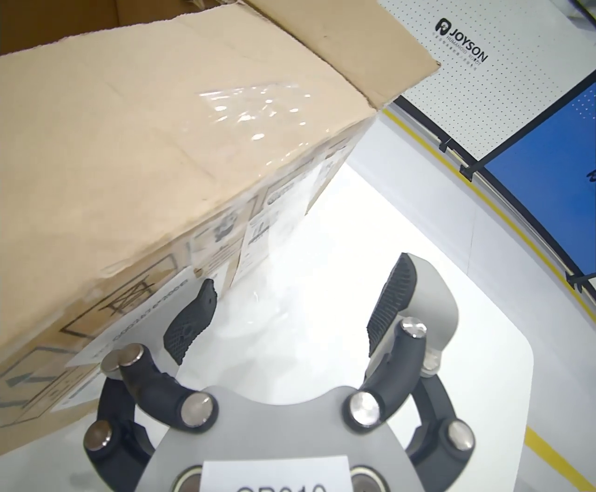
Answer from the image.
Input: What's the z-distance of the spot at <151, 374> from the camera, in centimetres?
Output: 6.7
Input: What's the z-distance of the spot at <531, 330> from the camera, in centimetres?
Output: 129.1
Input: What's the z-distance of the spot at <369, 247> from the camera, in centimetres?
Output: 29.6
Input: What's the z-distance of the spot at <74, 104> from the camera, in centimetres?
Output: 7.7
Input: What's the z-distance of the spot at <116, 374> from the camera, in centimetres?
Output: 7.2
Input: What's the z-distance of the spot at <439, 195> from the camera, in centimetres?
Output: 151.8
